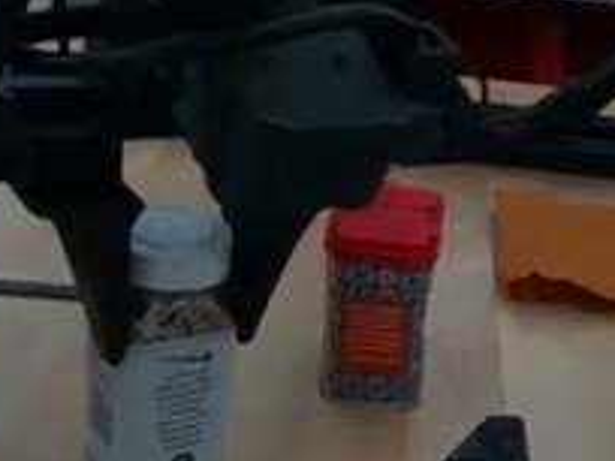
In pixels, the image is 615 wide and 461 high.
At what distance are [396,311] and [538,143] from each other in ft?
0.97

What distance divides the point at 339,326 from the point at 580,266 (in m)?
0.18

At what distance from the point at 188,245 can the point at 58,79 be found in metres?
0.08

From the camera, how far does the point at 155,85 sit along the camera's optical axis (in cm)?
27.5

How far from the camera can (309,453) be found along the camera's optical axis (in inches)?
15.67

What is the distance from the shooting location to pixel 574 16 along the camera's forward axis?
1.97 metres

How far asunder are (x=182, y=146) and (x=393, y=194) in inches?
10.26

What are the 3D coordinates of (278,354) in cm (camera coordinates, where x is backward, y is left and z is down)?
(-46.0, 1.1, 5.8)

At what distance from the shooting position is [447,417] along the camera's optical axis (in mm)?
419

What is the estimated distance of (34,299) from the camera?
19.46 inches

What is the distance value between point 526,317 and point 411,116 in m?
0.26

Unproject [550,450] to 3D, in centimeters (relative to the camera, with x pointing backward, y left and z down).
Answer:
(-39.8, -10.3, 9.3)

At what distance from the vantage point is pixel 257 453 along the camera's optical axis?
39.8 centimetres

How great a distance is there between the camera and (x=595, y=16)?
196.0cm

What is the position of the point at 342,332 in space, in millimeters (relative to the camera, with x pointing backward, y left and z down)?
(-412, -16, 43)

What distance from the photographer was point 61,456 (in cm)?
39.6

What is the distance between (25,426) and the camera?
0.41m
